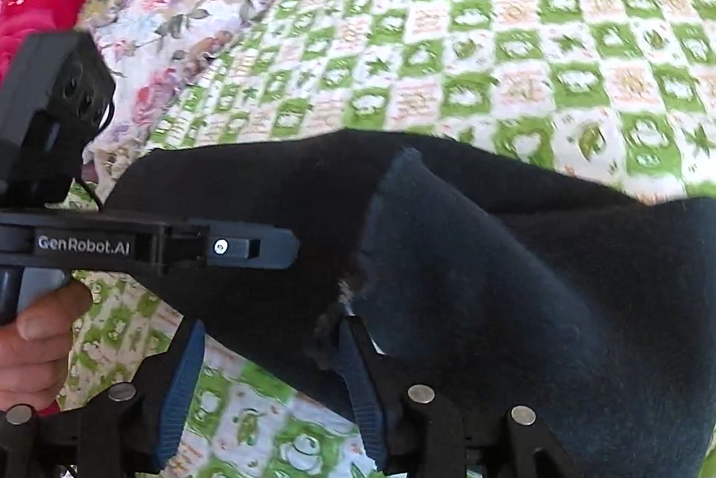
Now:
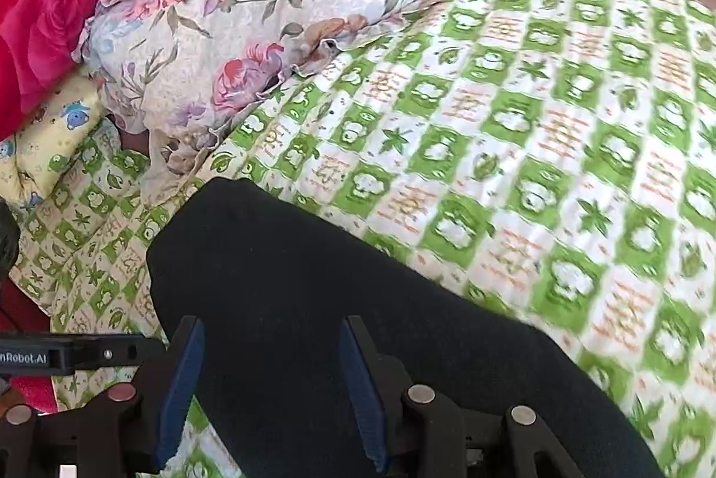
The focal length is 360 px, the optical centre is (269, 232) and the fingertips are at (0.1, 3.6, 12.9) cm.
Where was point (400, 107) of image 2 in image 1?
[251, 74]
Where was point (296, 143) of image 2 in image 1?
[193, 124]
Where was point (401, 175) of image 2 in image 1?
[254, 109]
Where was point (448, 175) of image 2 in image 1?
[281, 94]
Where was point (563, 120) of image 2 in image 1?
[349, 27]
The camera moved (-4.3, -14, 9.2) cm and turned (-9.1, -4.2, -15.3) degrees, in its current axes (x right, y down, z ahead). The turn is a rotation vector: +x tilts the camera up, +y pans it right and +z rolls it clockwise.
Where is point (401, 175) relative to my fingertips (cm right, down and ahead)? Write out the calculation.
In image 1: (254, 109)
Lens distortion: small
Without the rotation = (254, 109) rotated by (9.1, 4.2, 15.3) degrees = (323, 45)
Shift in y = 45 - 175 = -130 px
Pixels from centre = 45 - 232 = -187 px
Depth = (focal length * move down - pixels from centre * move ahead) / shift = (360 * (-14) - (-187) * 9.2) / (-130) = (-5040 - (-1720.4)) / (-130) = -3319.6 / (-130) = 25.5 cm
Right of the camera ~ 9.8 cm
Down from the camera ~ -4.3 cm
Offset = (right, down, depth) - fingertips = (9.8, -4.3, 25.5) - (0.1, 3.6, 12.9) = (9.7, -7.9, 12.6) cm
Would the fingertips close on that exact spot? no
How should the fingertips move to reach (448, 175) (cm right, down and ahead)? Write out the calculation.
In image 1: (281, 94)
Lens distortion: noticeable, but triangulation still works here
Without the rotation = (281, 94) rotated by (9.1, 4.2, 15.3) degrees = (357, 35)
Shift in y = 35 - 175 = -140 px
Pixels from centre = 35 - 232 = -197 px
Depth = (focal length * move down - pixels from centre * move ahead) / shift = (360 * (-14) - (-197) * 9.2) / (-140) = (-5040 - (-1812.4)) / (-140) = -3227.6 / (-140) = 23.1 cm
Right of the camera ~ 12.6 cm
Down from the camera ~ -4.0 cm
Offset = (right, down, depth) - fingertips = (12.6, -4.0, 23.1) - (0.1, 3.6, 12.9) = (12.5, -7.6, 10.2) cm
Would the fingertips close on that exact spot? no
